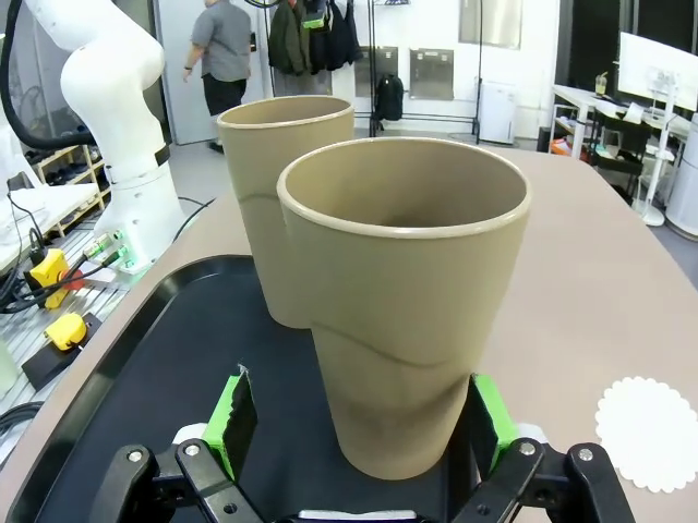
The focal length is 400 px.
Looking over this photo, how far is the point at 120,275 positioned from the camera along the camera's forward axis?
1.939 feet

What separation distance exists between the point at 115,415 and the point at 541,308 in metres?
0.341

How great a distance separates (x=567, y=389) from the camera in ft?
0.775

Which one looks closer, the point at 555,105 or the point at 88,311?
the point at 88,311

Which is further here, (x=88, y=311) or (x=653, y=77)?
(x=653, y=77)

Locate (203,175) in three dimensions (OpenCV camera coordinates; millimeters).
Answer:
(-1226, -818, 3048)

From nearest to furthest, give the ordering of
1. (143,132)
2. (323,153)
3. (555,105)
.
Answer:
(323,153) → (143,132) → (555,105)

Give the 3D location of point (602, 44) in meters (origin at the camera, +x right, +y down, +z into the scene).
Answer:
(2.482, -2.278, 2.845)

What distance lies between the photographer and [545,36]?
297.8 cm

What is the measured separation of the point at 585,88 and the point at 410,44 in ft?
5.974

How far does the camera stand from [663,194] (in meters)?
2.351

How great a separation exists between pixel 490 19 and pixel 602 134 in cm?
173.4

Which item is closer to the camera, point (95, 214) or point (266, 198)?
point (266, 198)

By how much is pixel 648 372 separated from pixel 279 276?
11.42 inches

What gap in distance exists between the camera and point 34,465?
17.1cm

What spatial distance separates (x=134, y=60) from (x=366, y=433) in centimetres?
57.2

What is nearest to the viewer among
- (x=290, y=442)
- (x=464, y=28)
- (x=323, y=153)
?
(x=323, y=153)

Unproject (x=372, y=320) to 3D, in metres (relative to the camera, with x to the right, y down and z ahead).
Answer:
(0.006, 0.014, 0.117)

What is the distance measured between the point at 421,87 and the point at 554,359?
381.4 cm

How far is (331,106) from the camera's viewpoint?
0.815 feet

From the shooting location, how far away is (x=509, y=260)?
11.4 cm

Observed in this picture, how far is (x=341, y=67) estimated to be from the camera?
3.286 m

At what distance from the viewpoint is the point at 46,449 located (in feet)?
0.600
